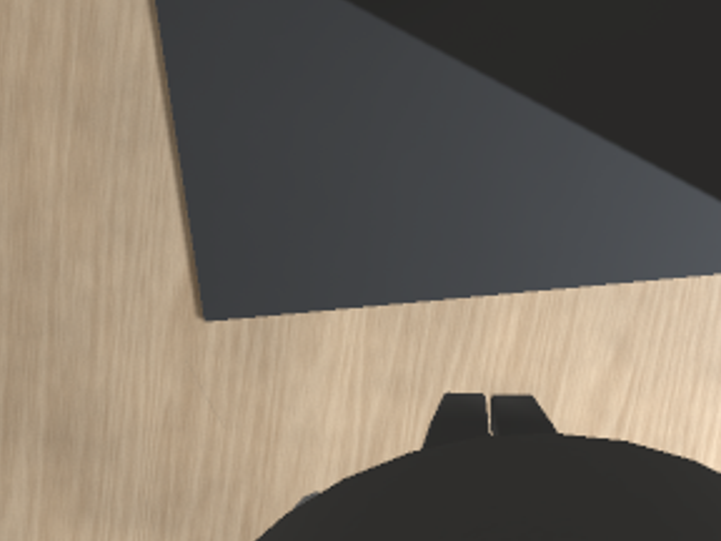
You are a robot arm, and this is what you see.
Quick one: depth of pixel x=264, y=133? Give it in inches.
Its depth is about 18.4 in.
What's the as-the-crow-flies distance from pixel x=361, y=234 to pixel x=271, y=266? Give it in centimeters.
Estimated: 3.7 cm.
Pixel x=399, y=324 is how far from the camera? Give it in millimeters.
Pixel x=399, y=324 sits about 485 mm away.
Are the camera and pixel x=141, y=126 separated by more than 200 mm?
Yep.
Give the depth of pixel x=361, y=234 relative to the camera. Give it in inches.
Estimated at 18.7 in.
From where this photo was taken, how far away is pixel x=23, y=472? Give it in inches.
Pixel x=23, y=472 sits about 20.1 in away.
